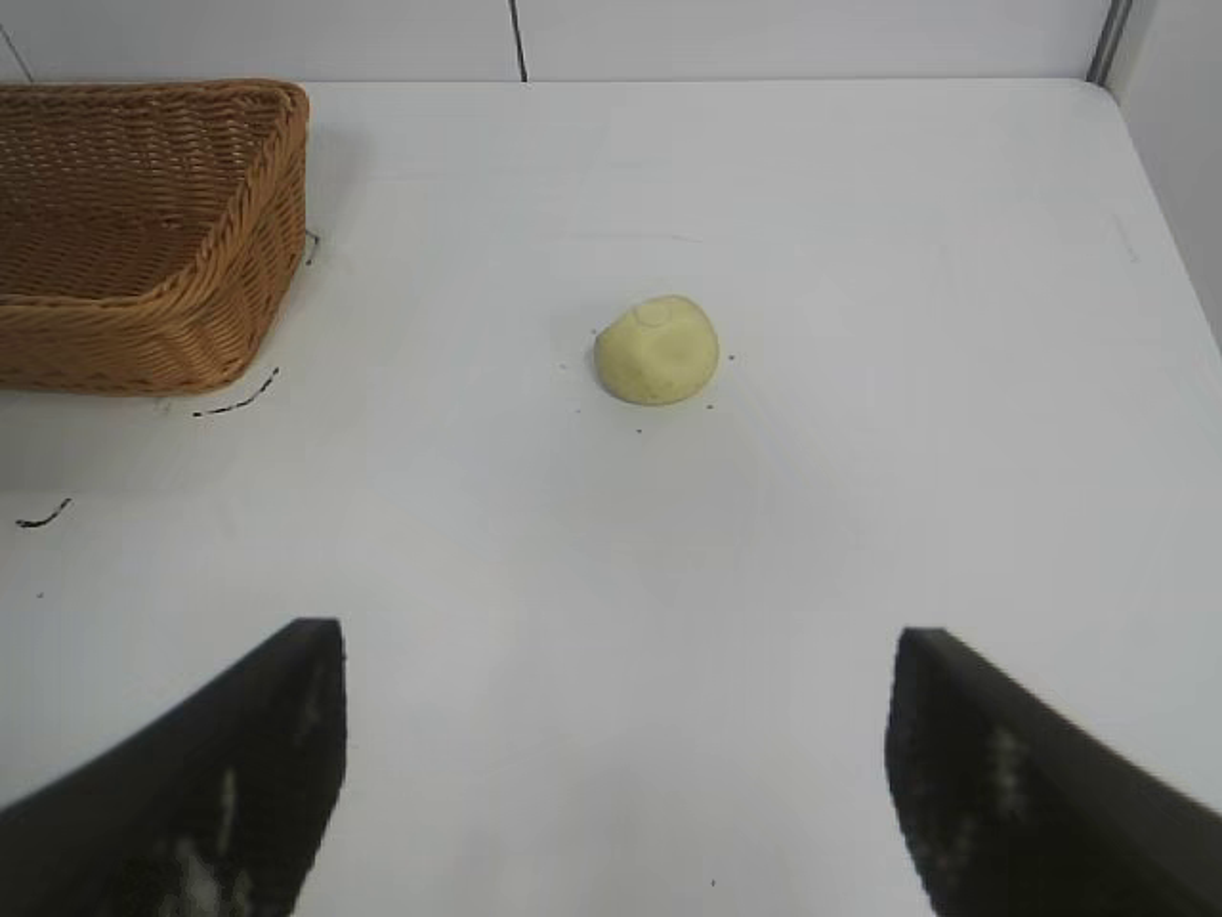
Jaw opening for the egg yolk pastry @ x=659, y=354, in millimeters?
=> 64 mm
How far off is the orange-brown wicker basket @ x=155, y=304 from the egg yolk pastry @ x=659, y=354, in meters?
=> 0.229 m
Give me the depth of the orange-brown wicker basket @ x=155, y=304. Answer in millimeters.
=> 436 mm
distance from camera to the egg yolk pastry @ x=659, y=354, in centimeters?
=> 47.8 cm
